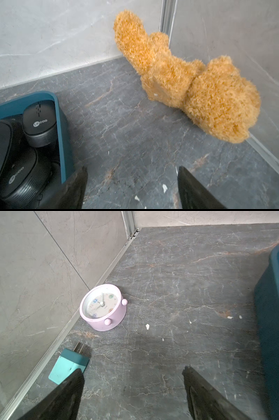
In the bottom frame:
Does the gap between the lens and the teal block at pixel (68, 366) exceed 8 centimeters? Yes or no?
yes
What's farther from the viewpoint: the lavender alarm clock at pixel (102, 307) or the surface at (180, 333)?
the lavender alarm clock at pixel (102, 307)
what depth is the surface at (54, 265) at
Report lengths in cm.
about 24.1 centimeters
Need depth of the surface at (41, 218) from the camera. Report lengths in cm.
about 20.2 centimeters
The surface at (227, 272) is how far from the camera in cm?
about 23.8 centimeters
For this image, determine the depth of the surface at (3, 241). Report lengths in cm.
about 16.7 centimeters
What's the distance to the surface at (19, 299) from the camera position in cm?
about 20.1 centimeters
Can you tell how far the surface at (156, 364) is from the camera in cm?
about 17.9 centimeters
